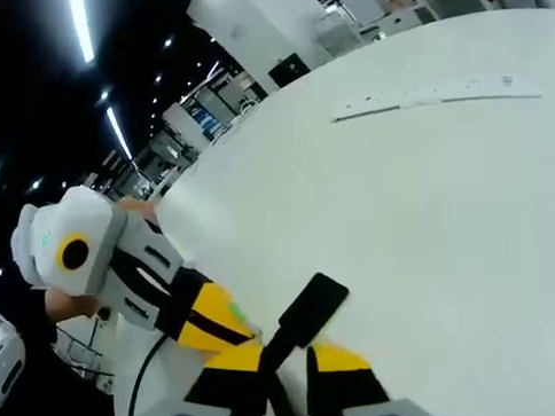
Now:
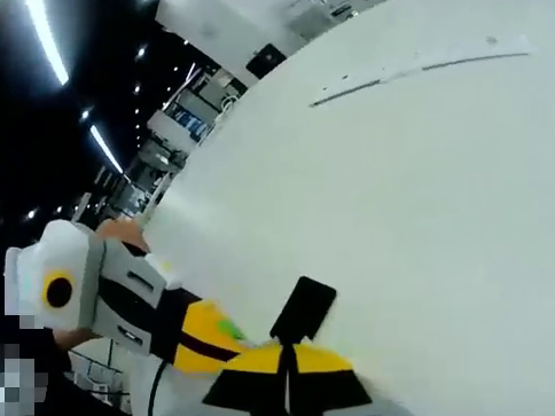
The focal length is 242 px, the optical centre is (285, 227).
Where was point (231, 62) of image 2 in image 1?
[254, 66]
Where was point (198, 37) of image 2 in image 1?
[226, 36]
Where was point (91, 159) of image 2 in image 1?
[103, 141]
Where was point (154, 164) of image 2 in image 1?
[163, 155]
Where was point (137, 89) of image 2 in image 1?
[157, 79]
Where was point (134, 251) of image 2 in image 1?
[153, 228]
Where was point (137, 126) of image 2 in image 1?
[152, 115]
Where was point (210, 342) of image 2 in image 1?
[219, 322]
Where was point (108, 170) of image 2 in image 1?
[118, 154]
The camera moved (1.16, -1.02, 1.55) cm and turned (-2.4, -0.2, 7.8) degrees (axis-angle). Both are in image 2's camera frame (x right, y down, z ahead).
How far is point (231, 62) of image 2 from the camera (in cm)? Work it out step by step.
Same point in image 1: (254, 66)
Lens distortion: too large to triangulate
Estimated depth ≈ 246.5 cm
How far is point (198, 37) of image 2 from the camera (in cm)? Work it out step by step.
Same point in image 1: (226, 36)
Lens distortion: too large to triangulate
Estimated depth ≈ 219.9 cm
